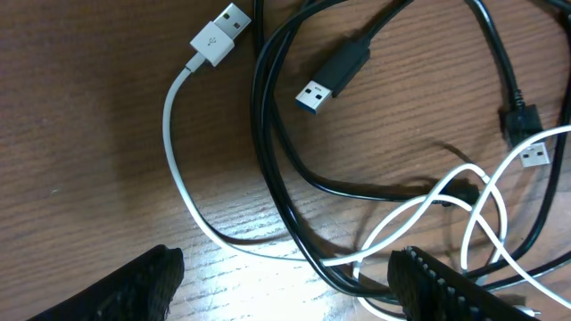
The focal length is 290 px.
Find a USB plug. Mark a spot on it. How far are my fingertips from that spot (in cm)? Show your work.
Where the fingertips would meet: at (284, 263), depth ≈ 9.5 cm
USB plug: at (212, 41), depth ≈ 12.2 cm
Forward = object depth - fingertip depth = 12.2 - 9.5 = 2.7 cm
Right of the fingertips ≈ -3.1 cm
Down from the fingertips ≈ -8.4 cm
Distance = √(forward² + right² + down²) = √(2.7² + (-3.1)² + (-8.4)²) = 9.4 cm
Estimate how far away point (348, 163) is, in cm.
14.8
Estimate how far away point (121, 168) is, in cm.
12.6
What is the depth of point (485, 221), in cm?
17.2
